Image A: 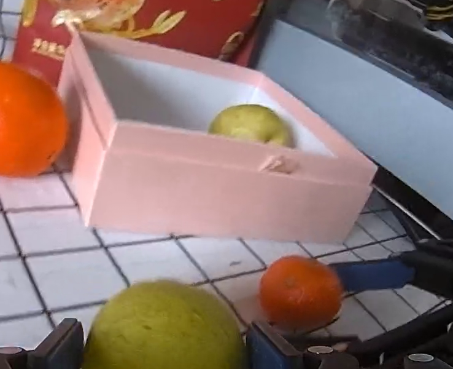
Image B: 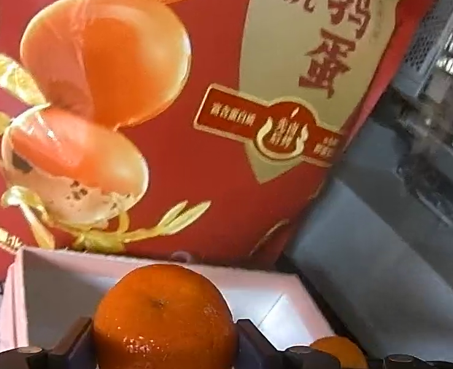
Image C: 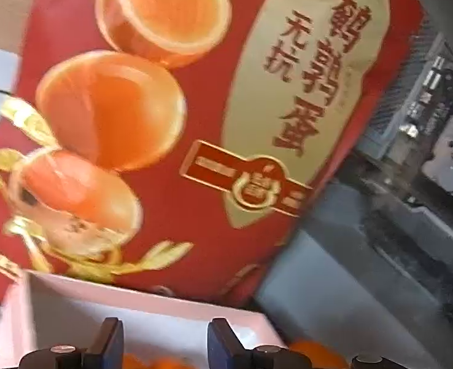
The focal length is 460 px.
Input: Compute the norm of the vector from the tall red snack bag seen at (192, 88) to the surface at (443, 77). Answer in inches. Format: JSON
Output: {"answer_in": 9.1}
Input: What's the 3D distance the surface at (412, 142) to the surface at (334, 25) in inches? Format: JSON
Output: {"answer_in": 5.9}
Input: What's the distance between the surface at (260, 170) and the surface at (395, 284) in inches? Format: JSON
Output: {"answer_in": 7.8}
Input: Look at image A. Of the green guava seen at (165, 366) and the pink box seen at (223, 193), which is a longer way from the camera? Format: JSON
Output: {"answer": "pink box"}
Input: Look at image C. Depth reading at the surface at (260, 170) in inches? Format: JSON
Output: {"answer_in": 12.7}
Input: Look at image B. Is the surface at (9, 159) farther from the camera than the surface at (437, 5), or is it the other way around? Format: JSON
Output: {"answer": "surface at (437, 5)"}
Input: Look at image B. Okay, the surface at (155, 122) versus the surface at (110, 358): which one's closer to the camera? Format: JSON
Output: {"answer": "surface at (110, 358)"}
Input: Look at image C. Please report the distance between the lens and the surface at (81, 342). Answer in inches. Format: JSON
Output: {"answer_in": 11.1}
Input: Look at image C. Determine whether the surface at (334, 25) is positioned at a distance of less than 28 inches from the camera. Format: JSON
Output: {"answer": true}
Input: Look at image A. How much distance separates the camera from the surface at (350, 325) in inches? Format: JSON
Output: {"answer_in": 10.4}
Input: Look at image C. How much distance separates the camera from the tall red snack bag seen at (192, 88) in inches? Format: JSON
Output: {"answer_in": 10.9}
